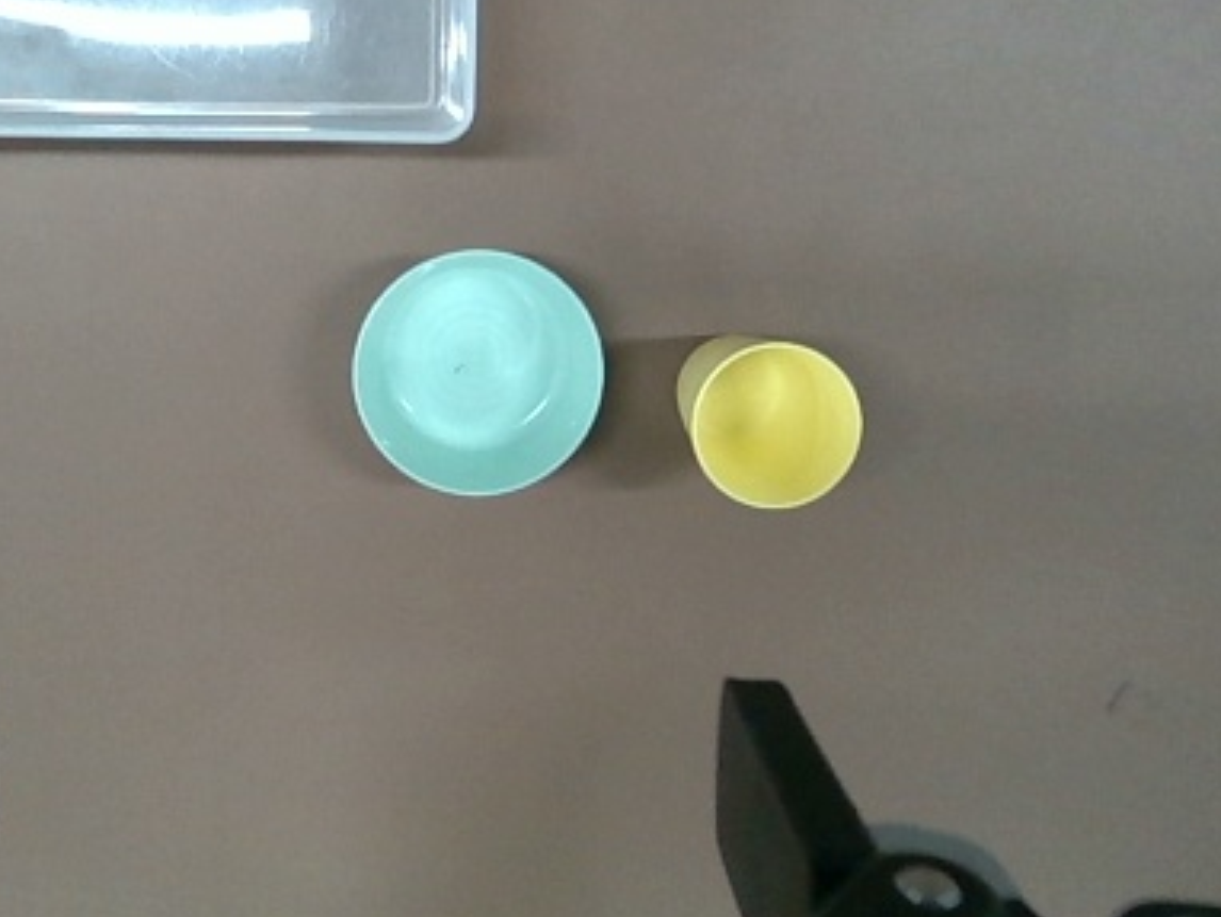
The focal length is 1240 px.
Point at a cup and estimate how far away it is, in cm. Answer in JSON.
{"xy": [778, 423], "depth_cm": 59.6}
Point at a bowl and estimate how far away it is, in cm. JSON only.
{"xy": [481, 369], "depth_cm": 63.9}
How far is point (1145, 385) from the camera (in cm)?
64.3
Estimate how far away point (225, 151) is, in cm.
62.2
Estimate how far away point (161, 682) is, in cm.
65.7
